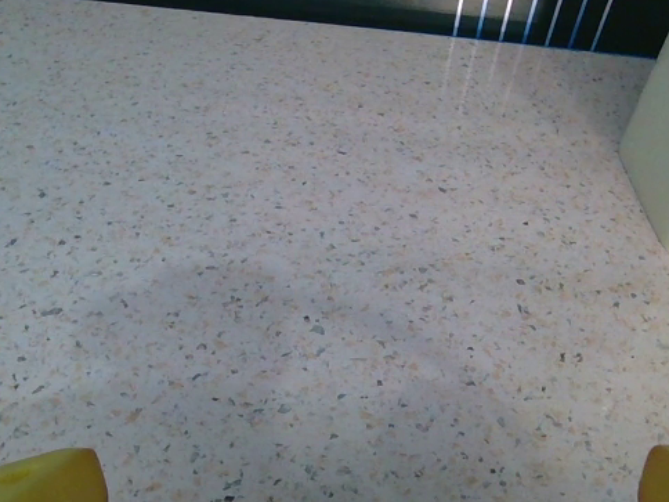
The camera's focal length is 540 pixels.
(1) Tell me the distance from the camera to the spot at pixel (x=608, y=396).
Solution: 19.0 cm.
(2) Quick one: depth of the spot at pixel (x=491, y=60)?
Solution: 37.6 cm.
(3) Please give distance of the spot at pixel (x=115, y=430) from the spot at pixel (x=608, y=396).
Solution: 17.2 cm.
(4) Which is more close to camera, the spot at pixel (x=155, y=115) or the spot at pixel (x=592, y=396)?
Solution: The spot at pixel (x=592, y=396).
